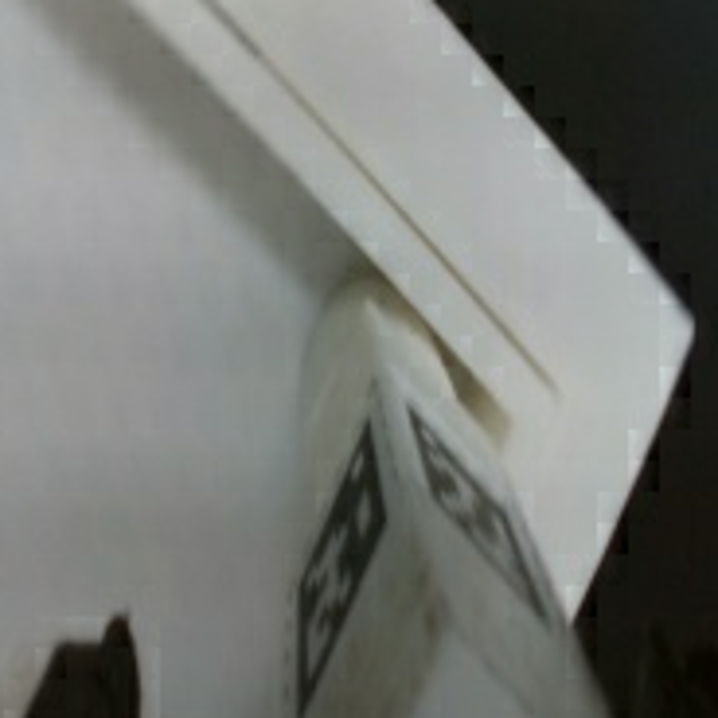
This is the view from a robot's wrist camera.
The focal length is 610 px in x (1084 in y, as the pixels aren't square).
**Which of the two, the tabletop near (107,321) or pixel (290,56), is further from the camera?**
the tabletop near (107,321)

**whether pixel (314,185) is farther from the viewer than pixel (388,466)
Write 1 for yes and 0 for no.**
1

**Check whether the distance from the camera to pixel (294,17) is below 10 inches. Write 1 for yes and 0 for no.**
1

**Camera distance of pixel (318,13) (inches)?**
approximately 4.4 inches

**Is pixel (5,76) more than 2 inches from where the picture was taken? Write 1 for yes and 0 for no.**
1

